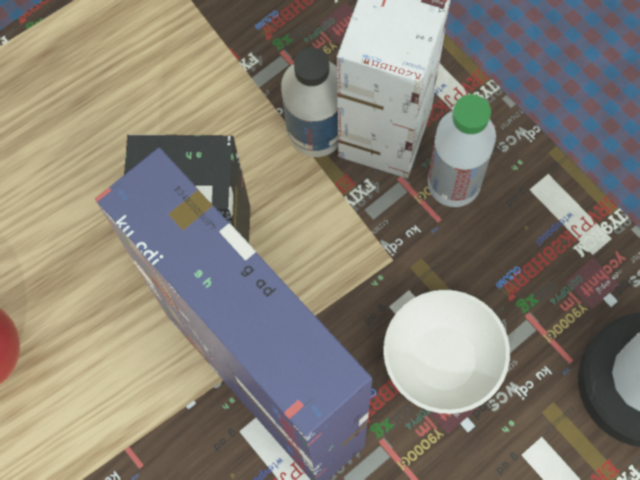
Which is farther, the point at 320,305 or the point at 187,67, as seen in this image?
the point at 187,67

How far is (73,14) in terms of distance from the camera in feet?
3.66

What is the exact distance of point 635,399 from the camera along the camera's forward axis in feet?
3.03

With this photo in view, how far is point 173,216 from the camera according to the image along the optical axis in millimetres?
717

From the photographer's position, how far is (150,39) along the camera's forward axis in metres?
1.11

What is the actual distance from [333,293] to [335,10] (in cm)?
29.2

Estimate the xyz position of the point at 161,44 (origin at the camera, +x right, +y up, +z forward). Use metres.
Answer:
(-0.156, 0.193, 1.104)

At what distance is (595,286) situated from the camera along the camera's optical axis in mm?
1018

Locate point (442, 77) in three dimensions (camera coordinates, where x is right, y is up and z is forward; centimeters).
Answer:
(11.9, 15.8, 108.6)

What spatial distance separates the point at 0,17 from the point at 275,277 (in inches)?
50.14

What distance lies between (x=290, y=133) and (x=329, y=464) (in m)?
0.32

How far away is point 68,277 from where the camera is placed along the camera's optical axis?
1.03m

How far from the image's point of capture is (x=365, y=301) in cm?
101.8

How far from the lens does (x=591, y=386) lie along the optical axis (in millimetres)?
954

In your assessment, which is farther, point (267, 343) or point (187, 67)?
point (187, 67)

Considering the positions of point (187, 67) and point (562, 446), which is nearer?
point (562, 446)

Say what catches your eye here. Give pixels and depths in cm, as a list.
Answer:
- box (388, 80): 87.7 cm

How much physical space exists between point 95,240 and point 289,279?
18.5 cm
